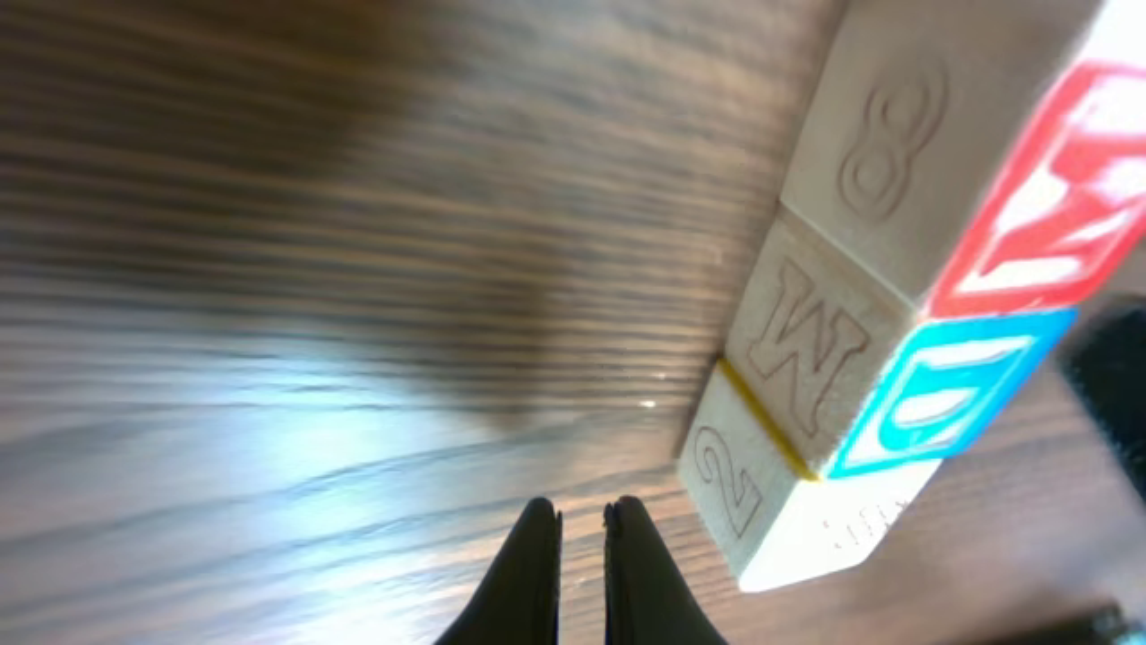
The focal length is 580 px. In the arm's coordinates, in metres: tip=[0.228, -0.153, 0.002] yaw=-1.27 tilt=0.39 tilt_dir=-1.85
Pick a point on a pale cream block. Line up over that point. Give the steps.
Pale cream block: pixel (940, 68)
Spot straight below the gripper: (542, 457)
Offset right in the image ≈ 0.040 m
Offset up in the image ≈ 0.069 m
Image right, in the arm's axes = (cos(yaw), sin(yaw)) = (cos(-1.27), sin(-1.27)) = (0.296, -0.955)
Image up, in the arm's axes = (-sin(yaw), cos(yaw)) = (0.955, 0.296)
Move = offset right · image right + offset up · image up = 0.040 · (0.296, -0.955) + 0.069 · (0.955, 0.296) = (0.078, -0.018) m
New position = tip + move = (0.228, -0.153) + (0.078, -0.018) = (0.306, -0.171) m
Distance to move = √(0.078² + (-0.018)²) = 0.080 m
Already lined up (within 0.02 m)? 0.080 ≥ 0.02, so no
